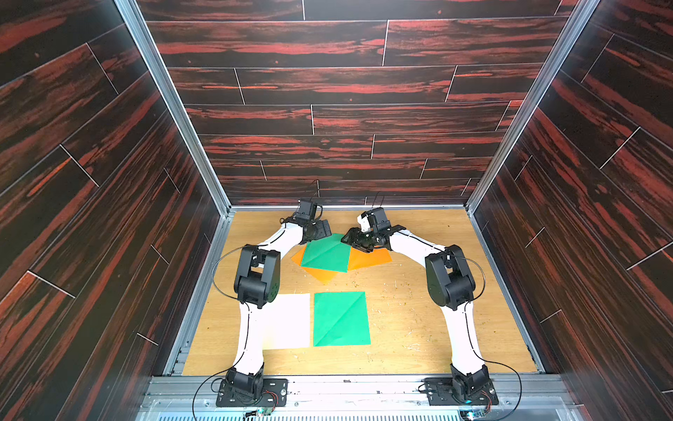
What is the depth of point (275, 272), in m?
0.61
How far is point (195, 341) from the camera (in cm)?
85.5
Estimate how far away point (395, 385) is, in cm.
77.5
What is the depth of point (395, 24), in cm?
70.0
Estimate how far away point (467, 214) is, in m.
1.22
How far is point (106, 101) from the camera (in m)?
0.63
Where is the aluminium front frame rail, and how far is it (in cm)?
(193, 397), 68.6 cm
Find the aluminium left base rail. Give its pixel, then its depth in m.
(175, 366), 0.822 m
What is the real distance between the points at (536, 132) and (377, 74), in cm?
56.9
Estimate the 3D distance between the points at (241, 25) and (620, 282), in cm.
115.4
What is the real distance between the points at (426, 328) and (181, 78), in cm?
114.5
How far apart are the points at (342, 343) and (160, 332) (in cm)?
59.0
